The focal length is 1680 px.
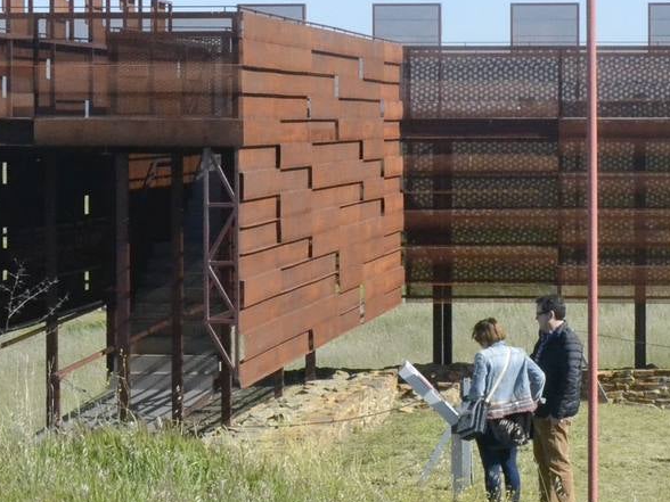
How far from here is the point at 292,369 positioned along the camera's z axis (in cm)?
2552

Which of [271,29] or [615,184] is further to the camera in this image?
[615,184]

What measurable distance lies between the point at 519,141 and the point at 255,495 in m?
14.4

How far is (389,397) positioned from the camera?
22263 mm

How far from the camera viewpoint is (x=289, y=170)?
18.1 meters

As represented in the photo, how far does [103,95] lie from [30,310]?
555 centimetres

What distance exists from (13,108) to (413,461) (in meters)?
5.30

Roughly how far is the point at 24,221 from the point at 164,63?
613 centimetres

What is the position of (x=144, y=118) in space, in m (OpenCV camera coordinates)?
(-1.82, -1.28, 16.39)

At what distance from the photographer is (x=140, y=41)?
16937mm

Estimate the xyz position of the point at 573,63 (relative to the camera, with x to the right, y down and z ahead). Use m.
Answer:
(3.32, -2.62, 23.20)

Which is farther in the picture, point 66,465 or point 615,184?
point 615,184

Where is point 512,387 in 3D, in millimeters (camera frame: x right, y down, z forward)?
(1327, 1027, 12603)

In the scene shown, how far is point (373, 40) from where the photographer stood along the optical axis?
875 inches

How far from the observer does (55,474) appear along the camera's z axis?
9235 mm

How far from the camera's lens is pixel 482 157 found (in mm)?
23815

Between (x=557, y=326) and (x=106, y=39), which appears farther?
(x=106, y=39)

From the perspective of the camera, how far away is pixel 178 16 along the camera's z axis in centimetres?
1644

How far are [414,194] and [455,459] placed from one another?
36.9 feet

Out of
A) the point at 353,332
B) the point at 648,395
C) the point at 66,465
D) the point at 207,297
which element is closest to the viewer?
the point at 66,465

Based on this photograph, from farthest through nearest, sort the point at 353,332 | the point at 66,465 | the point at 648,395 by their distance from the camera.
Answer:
the point at 353,332 > the point at 648,395 > the point at 66,465

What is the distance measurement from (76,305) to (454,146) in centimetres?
566

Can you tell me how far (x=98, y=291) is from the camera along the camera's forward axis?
79.7ft
